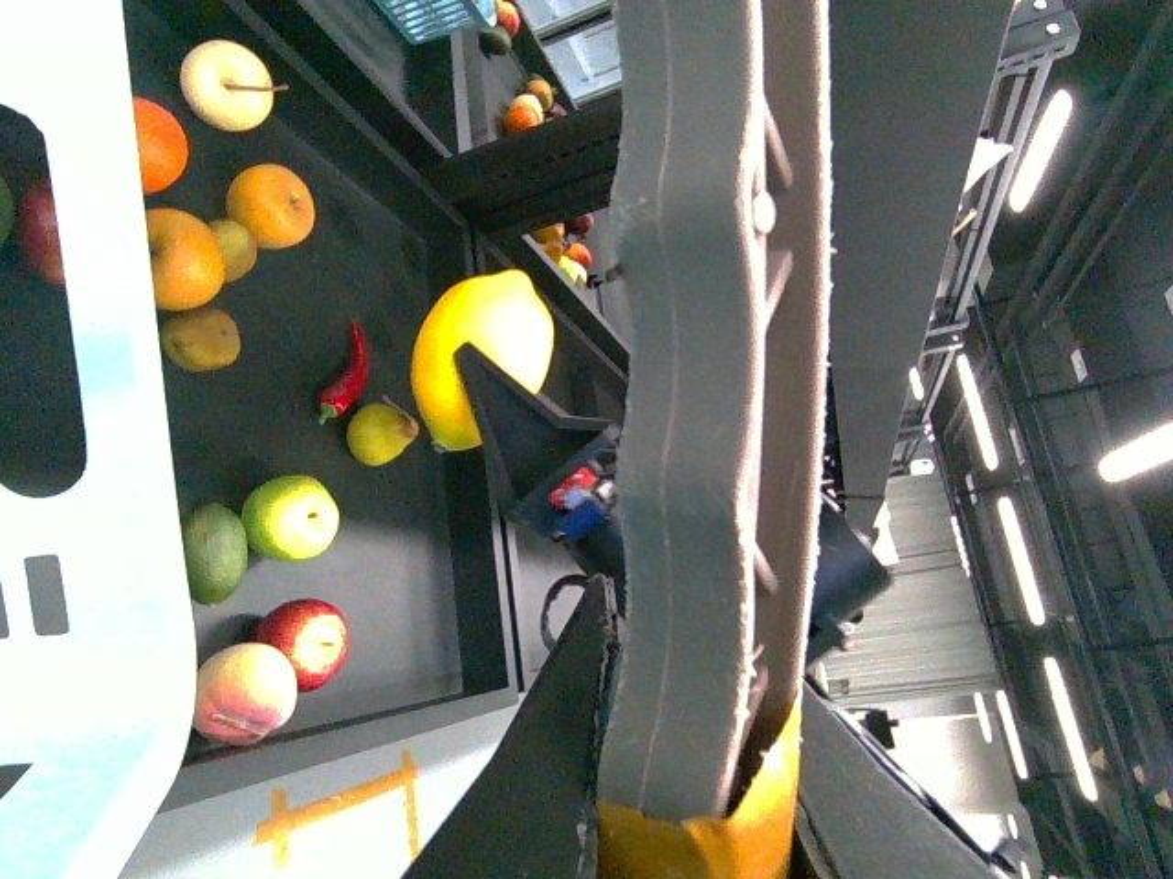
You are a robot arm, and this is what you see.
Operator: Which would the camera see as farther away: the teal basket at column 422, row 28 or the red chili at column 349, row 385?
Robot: I'd go with the teal basket.
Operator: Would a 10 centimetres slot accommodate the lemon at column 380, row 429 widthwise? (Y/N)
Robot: Y
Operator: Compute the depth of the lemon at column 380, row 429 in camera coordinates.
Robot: 80 centimetres, roughly.
